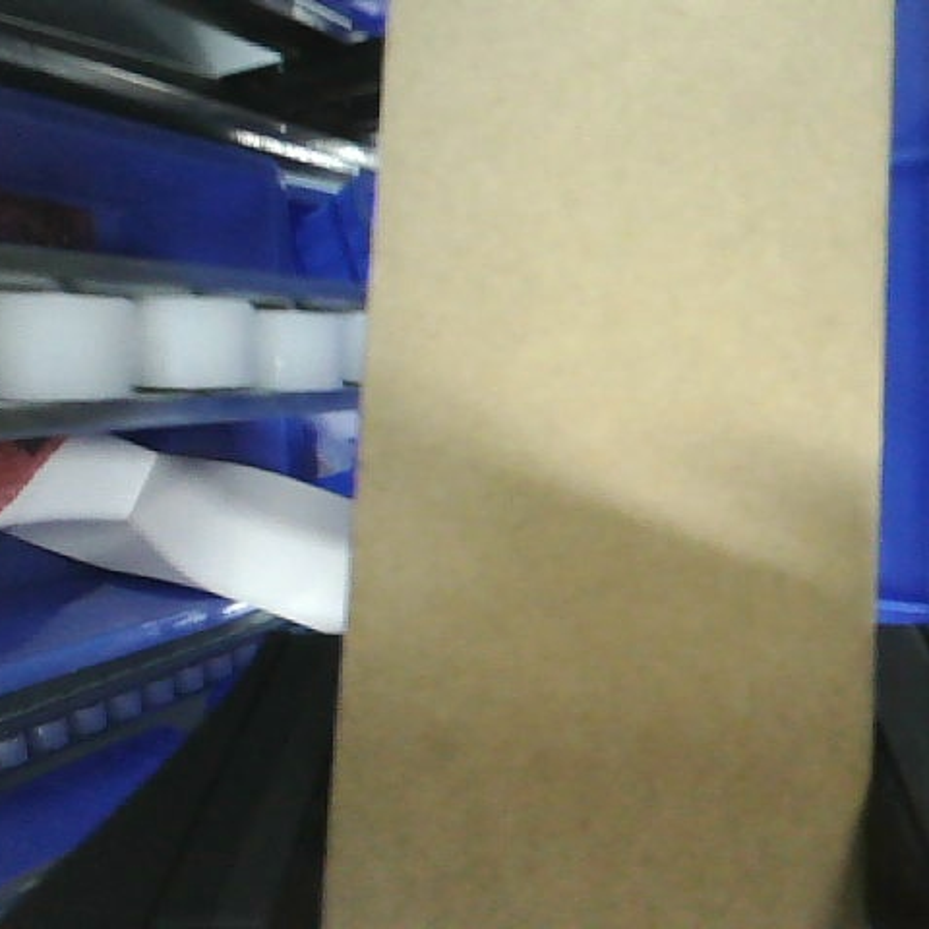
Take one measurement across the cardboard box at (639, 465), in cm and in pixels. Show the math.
Real size ≈ 5.0 cm
Edges: (362, 455), (879, 474)
Apparent size = sqrt((879 - 362)^2 + (474 - 455)^2) = 517 px
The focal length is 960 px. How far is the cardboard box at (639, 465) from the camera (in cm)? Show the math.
Depth = focal length * real size / apparent size = 960 * 5.0 / 517 = 9.3 cm
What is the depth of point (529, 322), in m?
0.094
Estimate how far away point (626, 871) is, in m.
0.087
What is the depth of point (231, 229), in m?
0.844
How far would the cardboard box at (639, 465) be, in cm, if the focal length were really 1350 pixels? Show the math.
Depth = focal length * real size / apparent size = 1350 * 5.0 / 517 = 13.1 cm
